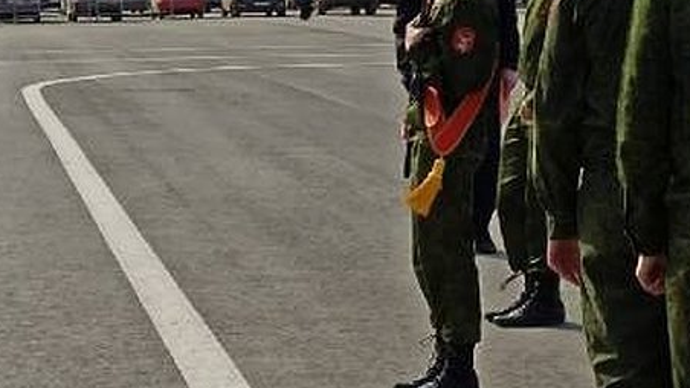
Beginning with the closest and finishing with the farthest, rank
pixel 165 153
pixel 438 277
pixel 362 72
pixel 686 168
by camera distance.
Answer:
pixel 686 168, pixel 438 277, pixel 165 153, pixel 362 72

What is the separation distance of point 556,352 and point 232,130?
37.8 ft

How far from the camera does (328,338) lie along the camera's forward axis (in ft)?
28.0

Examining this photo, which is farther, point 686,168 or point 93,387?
point 93,387

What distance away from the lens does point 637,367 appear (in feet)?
16.1

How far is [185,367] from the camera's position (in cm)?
785

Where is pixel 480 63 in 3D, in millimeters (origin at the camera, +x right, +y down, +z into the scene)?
(477, -461, 6992)

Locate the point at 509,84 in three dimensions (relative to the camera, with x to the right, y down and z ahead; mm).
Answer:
(684, -455, 8268)

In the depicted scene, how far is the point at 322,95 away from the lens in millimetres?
25115

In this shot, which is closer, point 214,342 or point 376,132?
point 214,342

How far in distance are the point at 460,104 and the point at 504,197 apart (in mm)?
2045

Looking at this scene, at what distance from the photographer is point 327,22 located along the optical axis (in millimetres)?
57599

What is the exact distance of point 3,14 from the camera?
203 ft

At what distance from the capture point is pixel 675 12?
4.35 m

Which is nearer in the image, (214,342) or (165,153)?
(214,342)

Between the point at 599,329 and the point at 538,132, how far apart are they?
550mm

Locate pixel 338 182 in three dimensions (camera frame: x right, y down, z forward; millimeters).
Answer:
(-52, -86, 14867)

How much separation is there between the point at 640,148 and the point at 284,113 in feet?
57.9

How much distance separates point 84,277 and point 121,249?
3.38 feet

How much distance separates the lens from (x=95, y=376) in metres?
7.69

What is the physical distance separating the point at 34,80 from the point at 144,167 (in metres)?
12.8

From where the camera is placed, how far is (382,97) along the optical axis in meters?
25.0

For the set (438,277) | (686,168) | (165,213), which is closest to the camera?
(686,168)
